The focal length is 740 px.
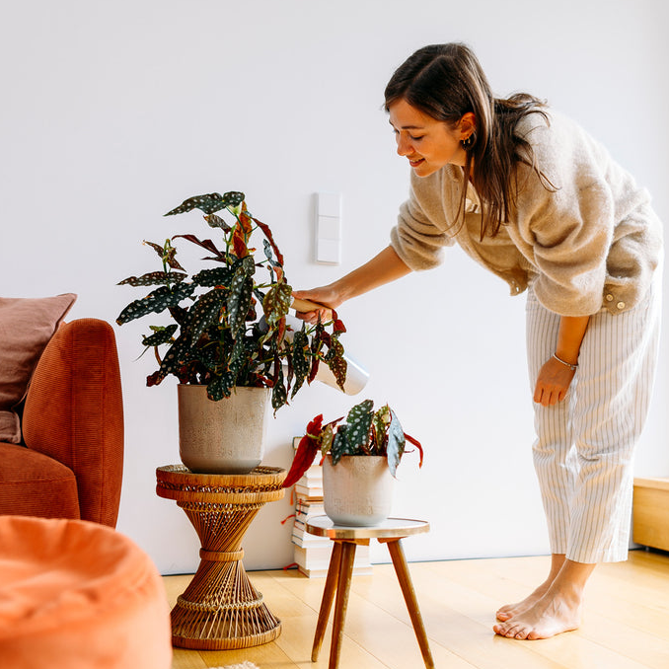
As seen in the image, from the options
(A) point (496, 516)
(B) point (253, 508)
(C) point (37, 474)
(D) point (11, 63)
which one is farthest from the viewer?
(A) point (496, 516)

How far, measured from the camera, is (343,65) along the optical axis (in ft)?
7.89

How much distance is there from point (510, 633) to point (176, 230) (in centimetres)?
141

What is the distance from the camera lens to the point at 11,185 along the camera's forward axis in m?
2.06

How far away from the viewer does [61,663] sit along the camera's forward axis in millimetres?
386

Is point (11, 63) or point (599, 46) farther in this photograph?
point (599, 46)

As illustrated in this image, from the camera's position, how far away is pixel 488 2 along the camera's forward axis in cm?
261

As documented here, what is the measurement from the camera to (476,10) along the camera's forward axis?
2591 millimetres

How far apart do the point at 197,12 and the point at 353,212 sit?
0.77 metres

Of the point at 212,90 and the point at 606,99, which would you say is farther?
the point at 606,99

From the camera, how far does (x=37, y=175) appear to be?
2.08 m

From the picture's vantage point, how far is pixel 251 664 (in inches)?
53.5

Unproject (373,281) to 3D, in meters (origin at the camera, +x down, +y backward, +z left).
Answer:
(-0.13, -1.85, -0.10)

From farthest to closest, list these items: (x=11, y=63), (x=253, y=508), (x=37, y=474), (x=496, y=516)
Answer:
(x=496, y=516), (x=11, y=63), (x=253, y=508), (x=37, y=474)

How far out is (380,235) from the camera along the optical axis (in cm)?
243

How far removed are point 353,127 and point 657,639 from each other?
66.5 inches

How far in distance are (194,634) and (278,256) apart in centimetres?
78

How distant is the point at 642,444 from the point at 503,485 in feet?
2.10

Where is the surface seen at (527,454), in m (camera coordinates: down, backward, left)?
(0.42, -2.57, -0.67)

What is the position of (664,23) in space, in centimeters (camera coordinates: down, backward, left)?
(-120, -287, -127)

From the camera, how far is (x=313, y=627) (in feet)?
5.46

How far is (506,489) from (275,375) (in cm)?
127

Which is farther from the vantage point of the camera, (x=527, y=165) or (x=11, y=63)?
(x=11, y=63)
